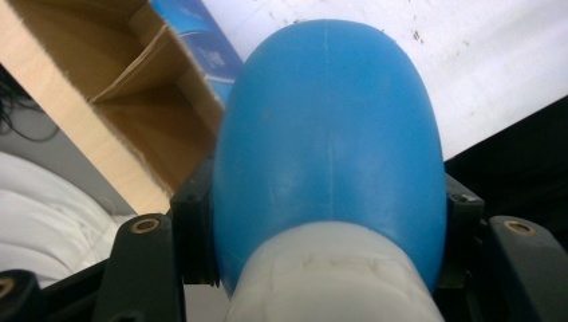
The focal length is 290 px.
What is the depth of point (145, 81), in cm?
28.6
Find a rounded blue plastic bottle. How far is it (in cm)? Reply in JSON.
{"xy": [328, 157], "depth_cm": 6.8}
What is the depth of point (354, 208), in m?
0.065
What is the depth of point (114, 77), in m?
0.293
